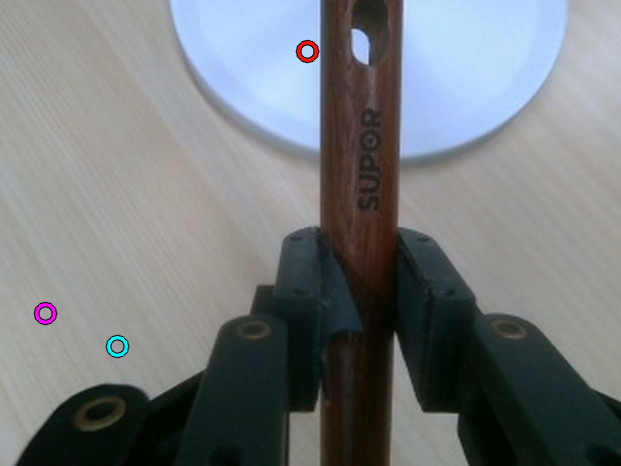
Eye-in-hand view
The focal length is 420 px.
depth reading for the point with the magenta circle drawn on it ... 18.4cm.
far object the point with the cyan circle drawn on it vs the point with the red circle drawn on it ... The point with the red circle drawn on it.
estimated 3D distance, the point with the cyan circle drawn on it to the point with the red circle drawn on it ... 16.3cm.
